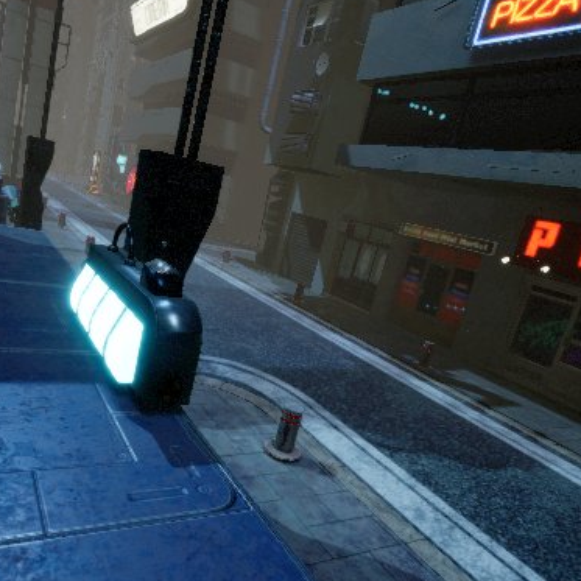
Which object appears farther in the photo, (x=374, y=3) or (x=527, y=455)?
(x=374, y=3)

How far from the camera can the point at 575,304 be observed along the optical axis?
1142cm

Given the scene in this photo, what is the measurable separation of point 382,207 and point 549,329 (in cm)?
592

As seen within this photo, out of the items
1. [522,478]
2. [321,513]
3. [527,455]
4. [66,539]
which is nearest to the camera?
[66,539]

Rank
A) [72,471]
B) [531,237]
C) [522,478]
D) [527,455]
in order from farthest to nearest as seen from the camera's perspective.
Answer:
[531,237], [527,455], [522,478], [72,471]

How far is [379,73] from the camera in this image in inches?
473

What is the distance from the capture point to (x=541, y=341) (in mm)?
11911

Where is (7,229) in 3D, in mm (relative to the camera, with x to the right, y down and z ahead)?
(-2859, -609, 4717)

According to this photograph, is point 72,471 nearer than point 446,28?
Yes

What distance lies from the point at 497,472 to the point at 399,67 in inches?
339

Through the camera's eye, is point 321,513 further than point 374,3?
No

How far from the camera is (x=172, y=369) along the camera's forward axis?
5.92 feet

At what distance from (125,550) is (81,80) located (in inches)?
2823

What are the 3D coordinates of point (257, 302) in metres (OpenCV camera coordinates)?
(-1.00, 0.37, 14.00)

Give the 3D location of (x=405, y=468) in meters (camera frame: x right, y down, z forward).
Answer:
(1.42, 2.26, 6.48)

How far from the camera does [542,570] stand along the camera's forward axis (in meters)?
5.12

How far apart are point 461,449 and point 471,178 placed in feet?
16.7

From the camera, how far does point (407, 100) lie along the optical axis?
11.6m

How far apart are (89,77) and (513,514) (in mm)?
66011

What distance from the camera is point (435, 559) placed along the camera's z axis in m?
4.75

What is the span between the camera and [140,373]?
183 cm

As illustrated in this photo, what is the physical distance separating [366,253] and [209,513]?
50.9 ft

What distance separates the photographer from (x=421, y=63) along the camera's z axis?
1104cm
